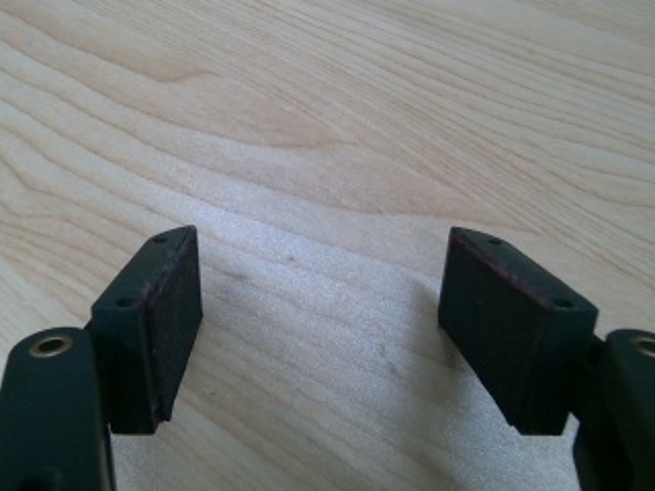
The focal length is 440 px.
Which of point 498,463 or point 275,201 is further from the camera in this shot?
point 275,201

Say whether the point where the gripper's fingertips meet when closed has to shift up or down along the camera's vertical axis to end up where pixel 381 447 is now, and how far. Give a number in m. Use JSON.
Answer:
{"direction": "down", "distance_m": 0.039}

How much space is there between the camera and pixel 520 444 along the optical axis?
0.097 meters

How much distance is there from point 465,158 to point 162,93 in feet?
0.318

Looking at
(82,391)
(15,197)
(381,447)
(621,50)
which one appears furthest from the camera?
(621,50)

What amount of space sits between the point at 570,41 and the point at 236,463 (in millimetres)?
176

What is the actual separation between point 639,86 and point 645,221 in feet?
0.186

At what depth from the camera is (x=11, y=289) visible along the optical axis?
0.333 feet

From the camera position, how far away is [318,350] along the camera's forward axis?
0.102 m

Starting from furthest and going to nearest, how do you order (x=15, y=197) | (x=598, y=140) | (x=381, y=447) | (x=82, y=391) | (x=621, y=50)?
(x=621, y=50) > (x=598, y=140) > (x=15, y=197) > (x=381, y=447) > (x=82, y=391)

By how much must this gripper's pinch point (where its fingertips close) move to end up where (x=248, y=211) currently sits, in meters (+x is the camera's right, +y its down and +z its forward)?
(-0.019, -0.013, 0.008)

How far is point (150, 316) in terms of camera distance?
6.3 centimetres

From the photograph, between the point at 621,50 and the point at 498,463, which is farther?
the point at 621,50

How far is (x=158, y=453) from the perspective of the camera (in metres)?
0.088

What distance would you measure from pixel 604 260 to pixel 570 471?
5.5 centimetres

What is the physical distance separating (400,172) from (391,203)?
0.011 metres

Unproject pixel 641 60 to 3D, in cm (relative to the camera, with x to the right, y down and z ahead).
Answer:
(10.9, -6.5, 16.5)

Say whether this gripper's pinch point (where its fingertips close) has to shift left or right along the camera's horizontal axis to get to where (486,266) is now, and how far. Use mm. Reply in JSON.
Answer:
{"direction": "right", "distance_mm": 30}

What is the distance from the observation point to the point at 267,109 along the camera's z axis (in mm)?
138

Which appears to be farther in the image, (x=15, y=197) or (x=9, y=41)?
(x=9, y=41)

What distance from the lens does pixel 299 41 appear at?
0.511ft

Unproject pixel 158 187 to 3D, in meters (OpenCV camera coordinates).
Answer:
(-0.048, -0.016, 0.120)

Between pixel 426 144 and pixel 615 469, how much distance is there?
0.316ft

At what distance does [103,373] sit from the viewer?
0.200 feet

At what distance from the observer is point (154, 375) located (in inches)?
2.57

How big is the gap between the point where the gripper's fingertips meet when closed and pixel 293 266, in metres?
0.007

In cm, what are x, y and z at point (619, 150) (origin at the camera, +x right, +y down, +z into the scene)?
(8.8, -2.9, 14.2)
